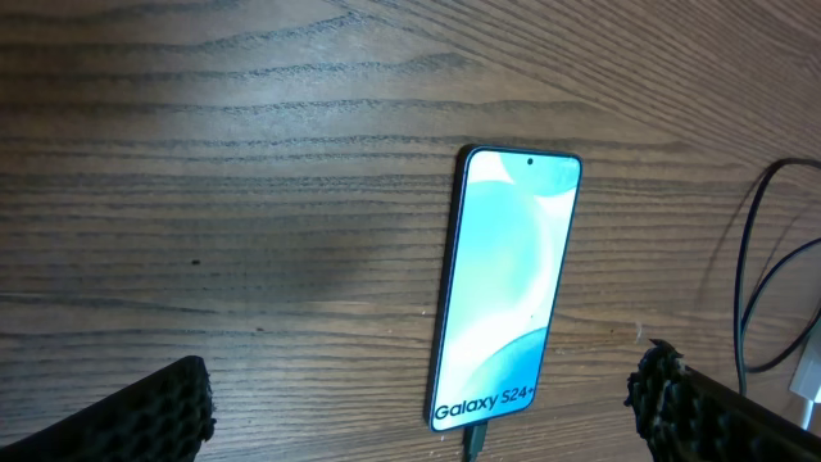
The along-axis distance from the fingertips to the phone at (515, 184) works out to 123 millimetres.
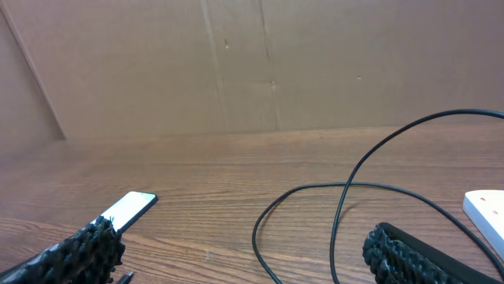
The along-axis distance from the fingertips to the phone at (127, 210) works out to 279 millimetres.
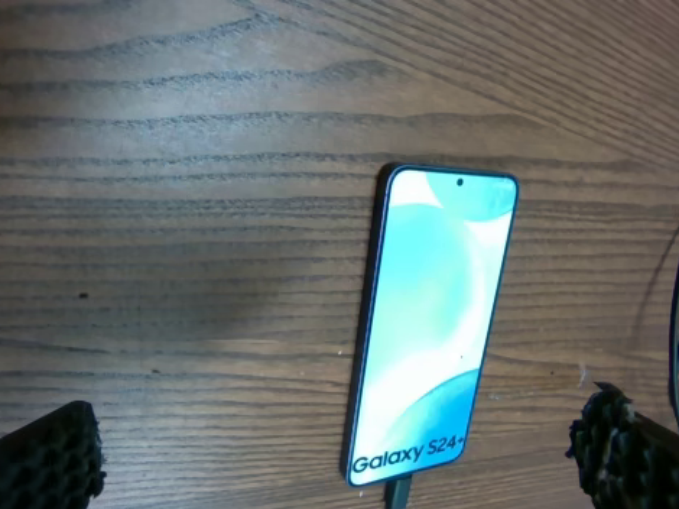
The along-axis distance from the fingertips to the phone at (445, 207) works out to 124 millimetres.
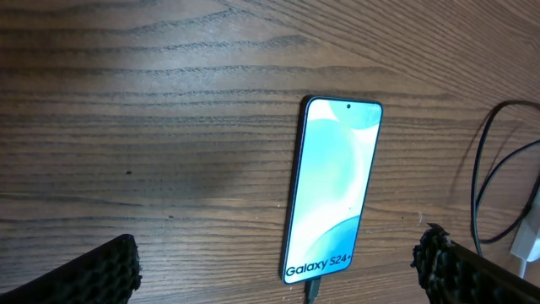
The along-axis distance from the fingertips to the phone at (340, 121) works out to 124 millimetres.
